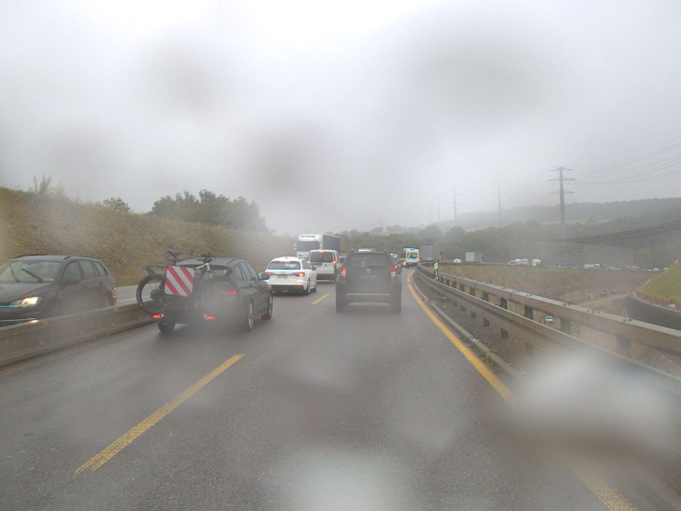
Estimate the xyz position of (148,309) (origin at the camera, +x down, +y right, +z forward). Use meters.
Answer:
(0.89, -3.34, 12.55)

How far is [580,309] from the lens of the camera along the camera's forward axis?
7575 mm

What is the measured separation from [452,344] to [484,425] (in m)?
5.88

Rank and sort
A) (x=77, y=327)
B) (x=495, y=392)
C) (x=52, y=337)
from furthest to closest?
1. (x=77, y=327)
2. (x=52, y=337)
3. (x=495, y=392)

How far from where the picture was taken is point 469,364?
390 inches

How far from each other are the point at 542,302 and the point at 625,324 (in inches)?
120

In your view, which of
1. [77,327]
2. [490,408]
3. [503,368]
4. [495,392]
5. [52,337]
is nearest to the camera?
[490,408]

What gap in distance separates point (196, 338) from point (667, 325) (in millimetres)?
8672

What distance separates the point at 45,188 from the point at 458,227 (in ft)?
144

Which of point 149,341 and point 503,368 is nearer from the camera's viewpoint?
point 503,368

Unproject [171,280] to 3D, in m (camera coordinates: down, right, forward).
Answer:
(0.42, -2.97, 12.68)

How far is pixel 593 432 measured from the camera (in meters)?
5.64

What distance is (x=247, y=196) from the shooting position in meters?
13.0

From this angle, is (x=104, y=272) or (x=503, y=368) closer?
(x=503, y=368)

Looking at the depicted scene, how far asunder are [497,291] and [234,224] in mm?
4887

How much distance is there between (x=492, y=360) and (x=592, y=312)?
9.92 ft

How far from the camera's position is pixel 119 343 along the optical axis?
1393 centimetres

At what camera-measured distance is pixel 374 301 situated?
63.0ft

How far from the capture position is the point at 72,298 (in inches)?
546

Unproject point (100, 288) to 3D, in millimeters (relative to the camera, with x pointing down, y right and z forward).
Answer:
(524, -4031, 12164)

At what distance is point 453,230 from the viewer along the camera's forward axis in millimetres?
24266

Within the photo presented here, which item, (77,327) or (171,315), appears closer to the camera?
(171,315)

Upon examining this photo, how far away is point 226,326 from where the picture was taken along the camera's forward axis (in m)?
13.0
